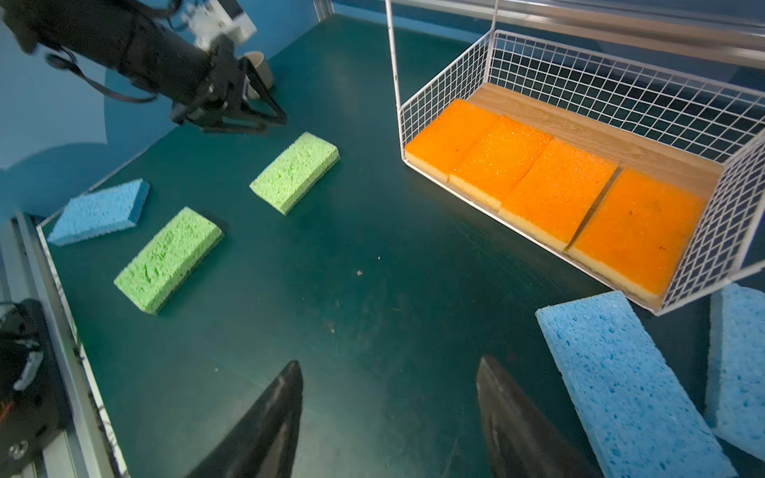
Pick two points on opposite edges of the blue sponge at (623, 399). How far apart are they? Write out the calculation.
Physical size ≈ 7.9 cm
Edge pixels: (582, 425), (672, 371)
Size in pixels = √((672 − 582)² + (425 − 371)²) = 105 px
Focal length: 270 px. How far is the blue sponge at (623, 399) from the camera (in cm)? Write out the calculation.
Depth = focal length × physical size / size in pixels = 270 × 7.9 / 105 = 20.3 cm
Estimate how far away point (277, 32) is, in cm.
63.1
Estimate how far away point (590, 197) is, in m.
0.271
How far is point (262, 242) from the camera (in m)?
0.350
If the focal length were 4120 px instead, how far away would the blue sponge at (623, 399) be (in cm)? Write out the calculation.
Depth = focal length × physical size / size in pixels = 4120 × 7.9 / 105 = 310.0 cm
